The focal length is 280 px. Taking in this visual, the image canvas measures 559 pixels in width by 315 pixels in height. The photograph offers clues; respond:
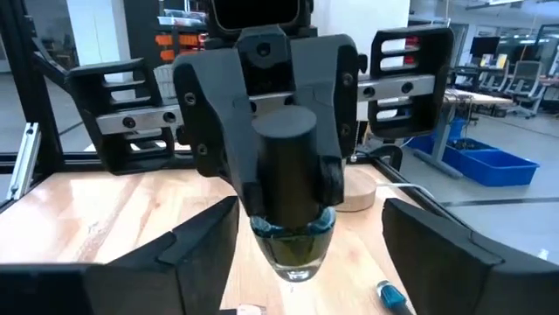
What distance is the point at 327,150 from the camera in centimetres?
8.1

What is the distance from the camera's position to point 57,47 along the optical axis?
4.30 metres

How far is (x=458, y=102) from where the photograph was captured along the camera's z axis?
8.314 feet

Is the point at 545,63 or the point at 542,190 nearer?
the point at 542,190

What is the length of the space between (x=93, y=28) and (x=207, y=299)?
5.39 meters

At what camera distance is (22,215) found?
44.2 centimetres

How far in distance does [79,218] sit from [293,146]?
0.51 m

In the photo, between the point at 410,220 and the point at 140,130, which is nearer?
the point at 410,220

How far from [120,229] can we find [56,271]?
0.45 metres

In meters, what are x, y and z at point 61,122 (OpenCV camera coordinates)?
(-2.566, -0.428, 3.258)

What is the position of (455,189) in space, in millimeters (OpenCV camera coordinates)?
(1582, 278, 2544)

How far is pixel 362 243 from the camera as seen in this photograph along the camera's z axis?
1.389 ft

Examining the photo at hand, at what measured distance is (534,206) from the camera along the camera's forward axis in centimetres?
230.9

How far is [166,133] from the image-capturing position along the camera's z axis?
15.3cm

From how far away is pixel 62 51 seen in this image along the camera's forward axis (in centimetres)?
432.3

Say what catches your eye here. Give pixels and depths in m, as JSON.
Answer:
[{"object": "dark-capped nail polish bottle", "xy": [293, 236], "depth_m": 0.081}]

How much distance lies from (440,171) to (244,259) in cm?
306.2

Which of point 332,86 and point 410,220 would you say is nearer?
point 410,220
